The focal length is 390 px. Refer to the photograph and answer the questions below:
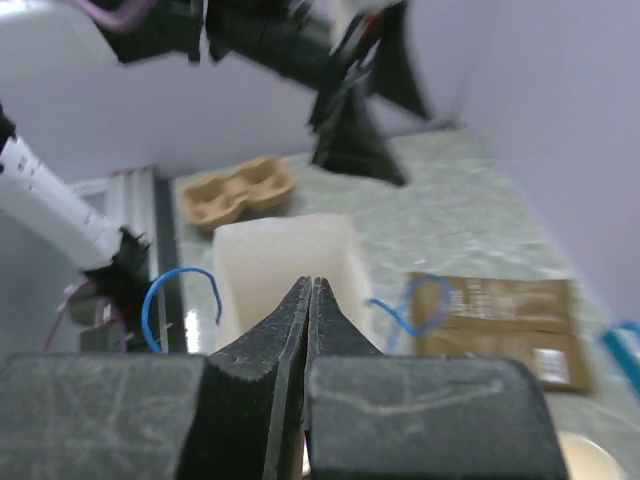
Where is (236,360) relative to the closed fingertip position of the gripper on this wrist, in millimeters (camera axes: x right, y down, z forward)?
(-12, 5, -76)

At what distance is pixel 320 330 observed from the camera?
3.67 inches

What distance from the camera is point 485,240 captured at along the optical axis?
0.78m

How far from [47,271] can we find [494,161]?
3.097ft

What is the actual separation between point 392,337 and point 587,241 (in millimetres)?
399

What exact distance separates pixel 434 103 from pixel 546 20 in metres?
0.29

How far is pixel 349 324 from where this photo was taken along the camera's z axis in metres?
0.10

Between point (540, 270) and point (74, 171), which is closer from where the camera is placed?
point (540, 270)

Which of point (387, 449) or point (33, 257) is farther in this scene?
point (33, 257)

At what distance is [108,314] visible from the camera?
2.160 feet

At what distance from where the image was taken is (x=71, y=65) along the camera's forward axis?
312mm

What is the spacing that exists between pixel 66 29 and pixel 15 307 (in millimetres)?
573

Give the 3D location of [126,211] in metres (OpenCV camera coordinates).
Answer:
(-0.401, -0.053, 0.780)

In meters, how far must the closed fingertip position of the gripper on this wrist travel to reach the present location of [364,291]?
0.27

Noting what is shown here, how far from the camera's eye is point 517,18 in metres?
0.74

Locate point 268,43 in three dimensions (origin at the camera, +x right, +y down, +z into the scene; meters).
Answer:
(-0.046, -0.152, 0.306)

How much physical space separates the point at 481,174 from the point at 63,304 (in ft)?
2.84

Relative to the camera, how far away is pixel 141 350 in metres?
0.62

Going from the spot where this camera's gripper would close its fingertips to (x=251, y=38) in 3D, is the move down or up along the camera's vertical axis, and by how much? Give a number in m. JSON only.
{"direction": "up", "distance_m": 0.175}

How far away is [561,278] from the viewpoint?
73.6 centimetres

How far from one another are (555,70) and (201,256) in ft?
2.37

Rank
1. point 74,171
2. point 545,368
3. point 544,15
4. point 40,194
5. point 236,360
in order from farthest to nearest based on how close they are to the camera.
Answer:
point 74,171 → point 544,15 → point 545,368 → point 40,194 → point 236,360

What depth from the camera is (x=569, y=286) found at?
0.69m

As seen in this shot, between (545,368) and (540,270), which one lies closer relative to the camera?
(545,368)

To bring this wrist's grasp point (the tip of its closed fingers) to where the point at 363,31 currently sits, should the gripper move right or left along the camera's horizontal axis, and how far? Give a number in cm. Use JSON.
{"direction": "right", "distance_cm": 3.2}

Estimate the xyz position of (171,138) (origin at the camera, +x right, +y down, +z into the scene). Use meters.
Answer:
(-0.319, -0.203, 0.800)

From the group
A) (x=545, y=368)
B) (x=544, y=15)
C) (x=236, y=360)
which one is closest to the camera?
(x=236, y=360)
